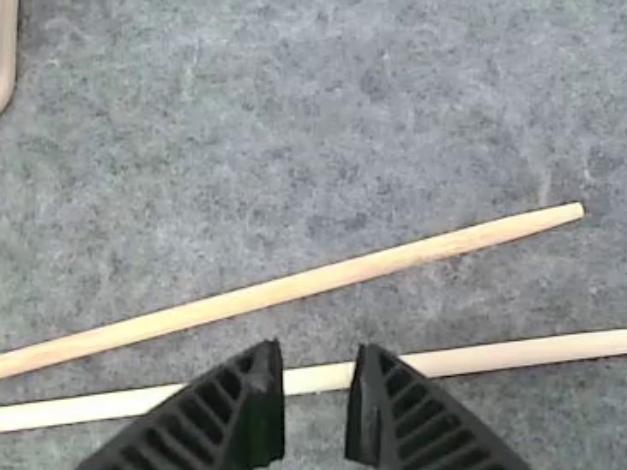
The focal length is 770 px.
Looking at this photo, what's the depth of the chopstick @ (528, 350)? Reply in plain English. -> Looking through the camera, the chopstick @ (528, 350) is about 169 millimeters away.
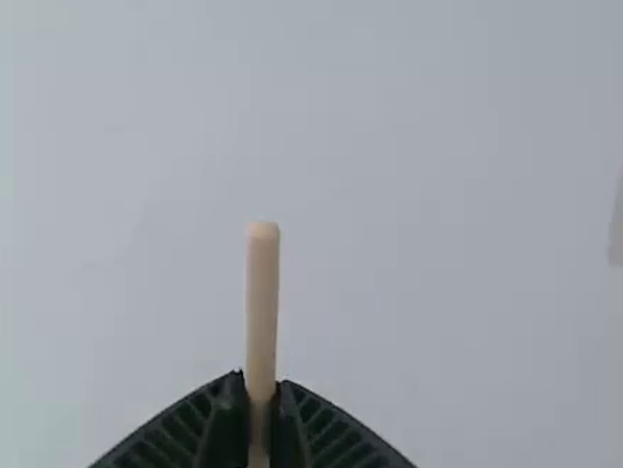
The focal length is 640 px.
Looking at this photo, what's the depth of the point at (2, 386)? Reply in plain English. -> Looking through the camera, the point at (2, 386) is about 509 millimeters away.
